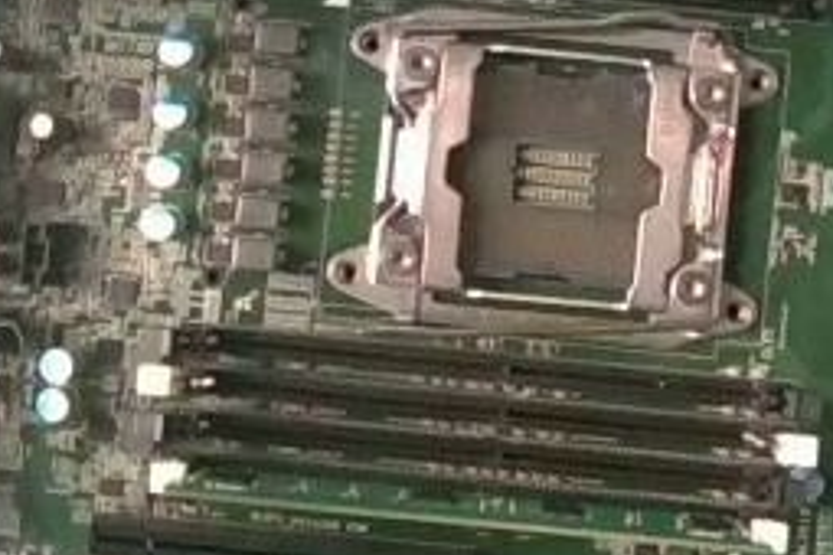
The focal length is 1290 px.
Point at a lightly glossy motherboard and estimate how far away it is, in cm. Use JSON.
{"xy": [481, 194], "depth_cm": 31.1}
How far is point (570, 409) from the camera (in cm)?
30.9
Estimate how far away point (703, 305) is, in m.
0.308
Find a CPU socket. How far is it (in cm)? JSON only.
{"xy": [553, 164], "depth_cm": 31.2}
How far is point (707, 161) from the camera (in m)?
0.310
